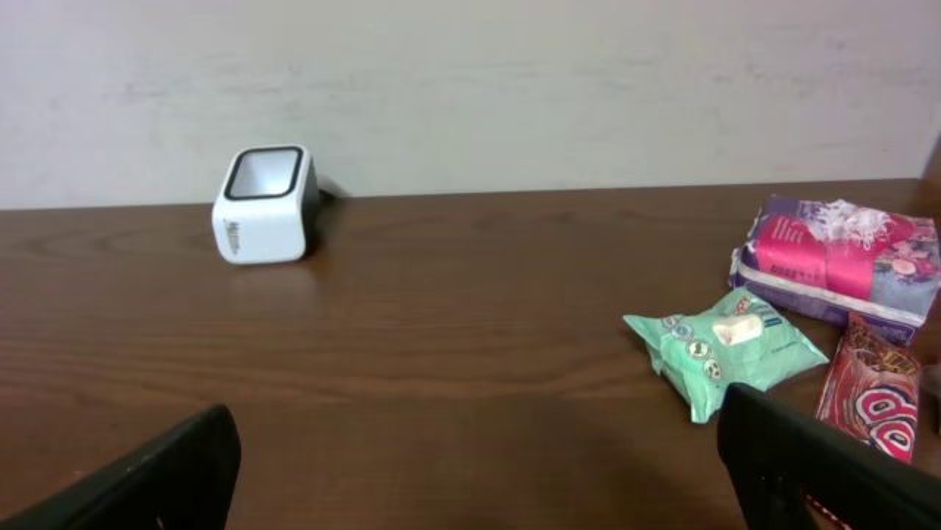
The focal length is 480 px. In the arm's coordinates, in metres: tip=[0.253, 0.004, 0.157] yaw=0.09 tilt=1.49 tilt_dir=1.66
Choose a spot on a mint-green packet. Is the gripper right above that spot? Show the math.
Mint-green packet: pixel (732, 345)
Going straight down, the gripper lands: below the picture
Error right in the picture ≈ 0.167 m
Error up in the picture ≈ 0.177 m
Picture right, in the arm's axes = (cos(yaw), sin(yaw)) = (cos(0.09), sin(0.09)) = (0.996, 0.090)
Picture up, in the arm's axes = (-sin(yaw), cos(yaw)) = (-0.090, 0.996)
Move = error right × picture right + error up × picture up = 0.167 × (0.996, 0.090) + 0.177 × (-0.090, 0.996) = (0.150, 0.191) m
Goal = tip + move = (0.253, 0.004) + (0.150, 0.191) = (0.403, 0.195) m
Length of the move = √(0.150² + 0.191²) = 0.243 m
Lined up (within 0.02 m)? 0.243 ≥ 0.02, so no
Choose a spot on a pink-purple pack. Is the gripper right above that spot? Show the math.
Pink-purple pack: pixel (834, 258)
Going straight down, the gripper lands: below the picture
Error right in the picture ≈ 0.270 m
Error up in the picture ≈ 0.247 m
Picture right, in the arm's axes = (cos(yaw), sin(yaw)) = (cos(0.09), sin(0.09)) = (0.996, 0.090)
Picture up, in the arm's axes = (-sin(yaw), cos(yaw)) = (-0.090, 0.996)
Move = error right × picture right + error up × picture up = 0.270 × (0.996, 0.090) + 0.247 × (-0.090, 0.996) = (0.247, 0.270) m
Goal = tip + move = (0.253, 0.004) + (0.247, 0.270) = (0.500, 0.274) m
Length of the move = √(0.247² + 0.270²) = 0.366 m
Lined up (within 0.02 m)? 0.366 ≥ 0.02, so no
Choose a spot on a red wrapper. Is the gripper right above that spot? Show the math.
Red wrapper: pixel (868, 405)
Going straight down, the gripper lands: below the picture
Error right in the picture ≈ 0.232 m
Error up in the picture ≈ 0.139 m
Picture right, in the arm's axes = (cos(yaw), sin(yaw)) = (cos(0.09), sin(0.09)) = (0.996, 0.090)
Picture up, in the arm's axes = (-sin(yaw), cos(yaw)) = (-0.090, 0.996)
Move = error right × picture right + error up × picture up = 0.232 × (0.996, 0.090) + 0.139 × (-0.090, 0.996) = (0.219, 0.159) m
Goal = tip + move = (0.253, 0.004) + (0.219, 0.159) = (0.472, 0.163) m
Length of the move = √(0.219² + 0.159²) = 0.271 m
Lined up (within 0.02 m)? 0.271 ≥ 0.02, so no
